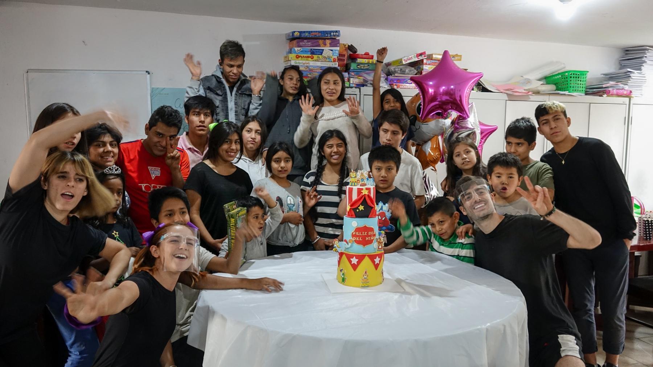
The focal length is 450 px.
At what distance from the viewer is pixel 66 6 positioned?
359 cm

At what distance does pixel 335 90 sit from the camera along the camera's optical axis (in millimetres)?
3098

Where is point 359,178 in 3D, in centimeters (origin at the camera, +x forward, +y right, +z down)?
(182, 13, -2)

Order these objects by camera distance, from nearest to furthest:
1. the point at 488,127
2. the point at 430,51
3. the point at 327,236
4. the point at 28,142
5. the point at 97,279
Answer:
1. the point at 28,142
2. the point at 97,279
3. the point at 327,236
4. the point at 488,127
5. the point at 430,51

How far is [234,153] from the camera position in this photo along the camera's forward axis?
8.47ft

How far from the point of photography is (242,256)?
2080 millimetres

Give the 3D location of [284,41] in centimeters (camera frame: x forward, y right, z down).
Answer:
(417, -39, -131)

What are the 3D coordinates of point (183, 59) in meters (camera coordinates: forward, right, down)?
(3.83, -1.21, -1.06)

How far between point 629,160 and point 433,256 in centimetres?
440

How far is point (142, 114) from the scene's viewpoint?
12.8 ft

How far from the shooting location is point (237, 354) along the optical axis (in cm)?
137

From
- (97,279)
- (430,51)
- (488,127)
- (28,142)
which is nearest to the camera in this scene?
(28,142)

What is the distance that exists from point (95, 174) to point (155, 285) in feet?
2.58

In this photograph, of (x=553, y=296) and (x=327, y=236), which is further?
(x=327, y=236)

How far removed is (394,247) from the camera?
2373 mm

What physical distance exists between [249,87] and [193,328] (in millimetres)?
2114

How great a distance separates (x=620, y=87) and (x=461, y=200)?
4120 millimetres

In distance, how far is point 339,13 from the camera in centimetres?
381

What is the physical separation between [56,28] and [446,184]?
3242 mm

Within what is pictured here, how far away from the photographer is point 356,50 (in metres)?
4.02

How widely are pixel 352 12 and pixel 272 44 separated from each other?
81cm

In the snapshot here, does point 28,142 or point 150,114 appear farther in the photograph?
point 150,114

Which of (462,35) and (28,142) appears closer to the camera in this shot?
(28,142)
